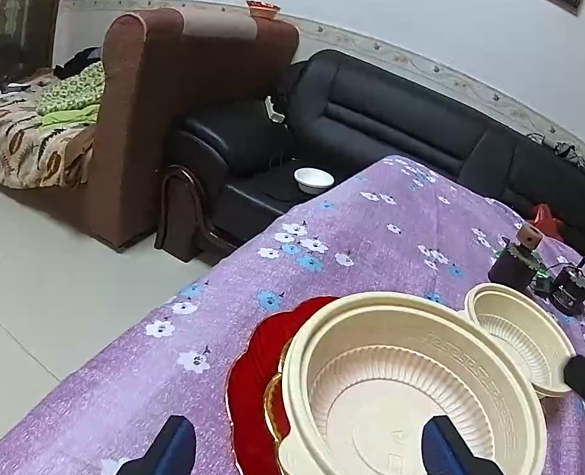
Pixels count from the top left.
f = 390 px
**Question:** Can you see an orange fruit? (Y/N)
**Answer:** N

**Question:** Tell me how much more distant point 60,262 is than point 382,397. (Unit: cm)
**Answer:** 114.2 centimetres farther.

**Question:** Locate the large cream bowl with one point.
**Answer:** 413,405

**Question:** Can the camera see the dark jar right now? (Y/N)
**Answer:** Y

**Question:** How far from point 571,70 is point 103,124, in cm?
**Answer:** They're about 189.4 centimetres apart.

